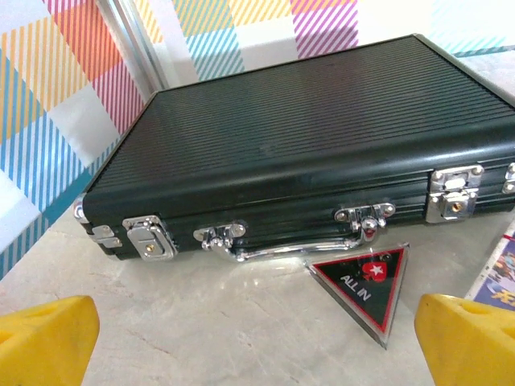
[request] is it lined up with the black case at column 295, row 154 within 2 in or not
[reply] yes
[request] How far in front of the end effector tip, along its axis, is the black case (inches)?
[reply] 4.7 in or so.
